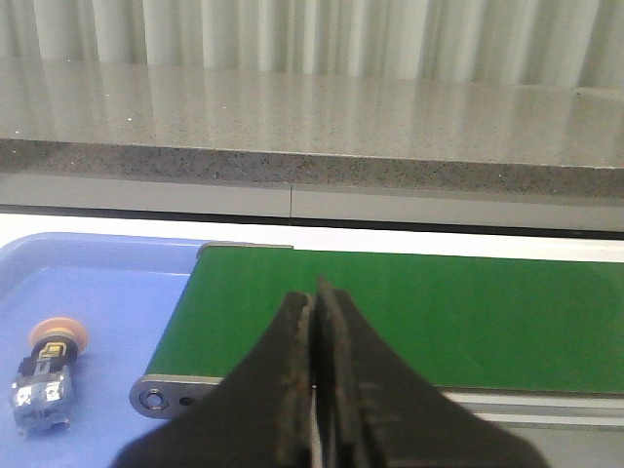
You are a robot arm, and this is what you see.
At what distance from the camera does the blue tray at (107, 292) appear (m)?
0.444 m
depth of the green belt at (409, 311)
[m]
0.331 m
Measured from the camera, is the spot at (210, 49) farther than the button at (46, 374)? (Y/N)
Y
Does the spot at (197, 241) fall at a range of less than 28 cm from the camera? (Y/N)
N
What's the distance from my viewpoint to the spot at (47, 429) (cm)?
31.2 cm
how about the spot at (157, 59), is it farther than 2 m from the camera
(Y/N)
N
